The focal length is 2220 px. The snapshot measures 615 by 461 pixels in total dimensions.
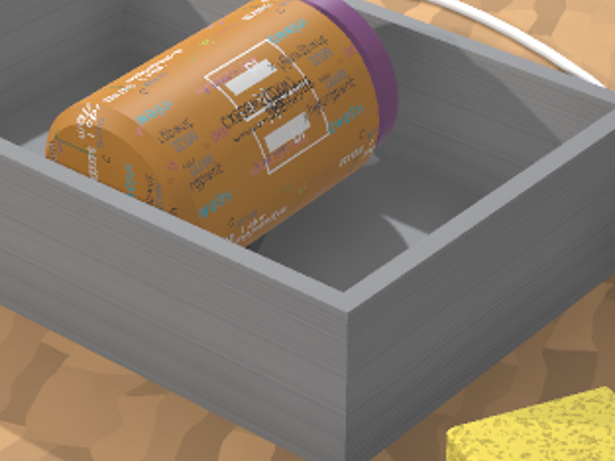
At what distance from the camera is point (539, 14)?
1.155 metres

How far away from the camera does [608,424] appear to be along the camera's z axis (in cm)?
79.4

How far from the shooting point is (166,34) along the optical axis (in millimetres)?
1079

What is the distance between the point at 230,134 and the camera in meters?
0.883

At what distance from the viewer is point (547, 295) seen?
903 millimetres

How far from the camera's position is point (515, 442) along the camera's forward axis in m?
0.785

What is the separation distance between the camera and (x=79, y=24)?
1069mm

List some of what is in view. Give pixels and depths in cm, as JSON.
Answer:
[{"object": "jar", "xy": [240, 116], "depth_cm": 88.9}]

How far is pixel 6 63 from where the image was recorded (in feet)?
3.407

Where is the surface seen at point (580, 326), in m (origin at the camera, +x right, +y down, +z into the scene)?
(0.112, 0.040, 0.911)
